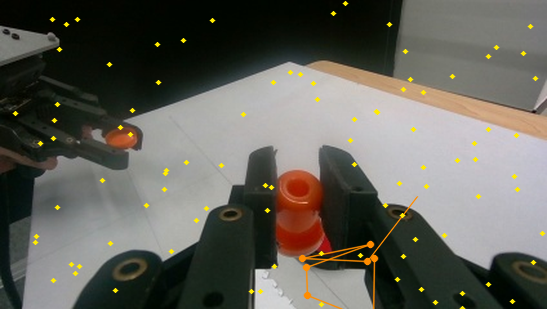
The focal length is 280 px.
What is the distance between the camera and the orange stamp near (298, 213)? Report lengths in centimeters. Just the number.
9.2
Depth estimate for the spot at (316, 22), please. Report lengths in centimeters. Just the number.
97.3
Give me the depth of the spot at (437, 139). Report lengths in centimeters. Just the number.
33.4
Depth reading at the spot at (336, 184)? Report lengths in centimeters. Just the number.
8.1
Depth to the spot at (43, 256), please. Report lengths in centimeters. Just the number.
26.3
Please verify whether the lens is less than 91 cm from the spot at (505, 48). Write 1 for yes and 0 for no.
0
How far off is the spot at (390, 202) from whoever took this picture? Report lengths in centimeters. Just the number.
26.4
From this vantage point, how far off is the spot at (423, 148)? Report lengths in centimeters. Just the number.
32.3
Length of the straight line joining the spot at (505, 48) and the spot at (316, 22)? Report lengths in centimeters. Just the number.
93.3
